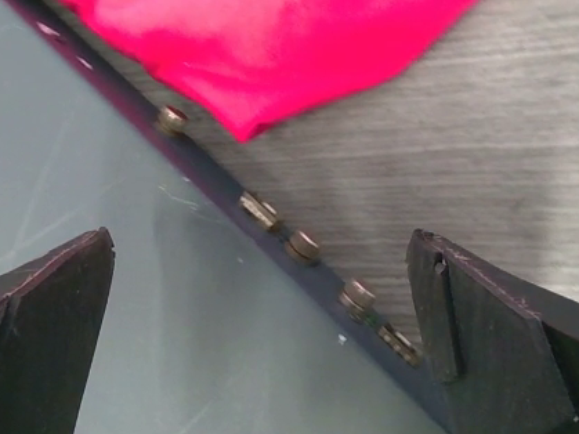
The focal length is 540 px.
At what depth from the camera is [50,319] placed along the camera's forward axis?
0.355ft

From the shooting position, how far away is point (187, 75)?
0.199 metres

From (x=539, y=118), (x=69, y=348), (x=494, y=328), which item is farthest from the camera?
(x=539, y=118)

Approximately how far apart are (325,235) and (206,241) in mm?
49

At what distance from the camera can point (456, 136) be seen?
0.183m

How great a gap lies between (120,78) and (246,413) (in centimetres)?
14.1

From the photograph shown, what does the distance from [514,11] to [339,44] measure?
5.8 centimetres

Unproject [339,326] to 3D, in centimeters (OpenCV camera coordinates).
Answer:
(1.4, 3.1, 15.8)

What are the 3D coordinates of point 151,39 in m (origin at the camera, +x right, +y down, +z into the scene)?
(-0.052, -0.067, 0.197)

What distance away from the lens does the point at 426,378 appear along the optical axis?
0.552 feet

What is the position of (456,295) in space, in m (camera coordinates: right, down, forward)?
(0.035, 0.016, 0.117)

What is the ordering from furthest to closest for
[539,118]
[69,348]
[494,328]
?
[539,118] → [69,348] → [494,328]

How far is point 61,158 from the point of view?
0.190 metres

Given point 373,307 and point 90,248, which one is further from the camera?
point 373,307

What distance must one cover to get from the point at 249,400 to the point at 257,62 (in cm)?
11.3

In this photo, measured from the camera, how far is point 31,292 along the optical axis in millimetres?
99

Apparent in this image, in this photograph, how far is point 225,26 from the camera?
0.189m

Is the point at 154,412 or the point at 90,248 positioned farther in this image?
the point at 154,412

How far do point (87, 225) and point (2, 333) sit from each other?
0.331 ft

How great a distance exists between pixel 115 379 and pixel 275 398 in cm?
5.8

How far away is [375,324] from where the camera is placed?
0.575 ft

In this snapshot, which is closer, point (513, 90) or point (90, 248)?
point (90, 248)

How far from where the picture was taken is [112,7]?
0.202 meters
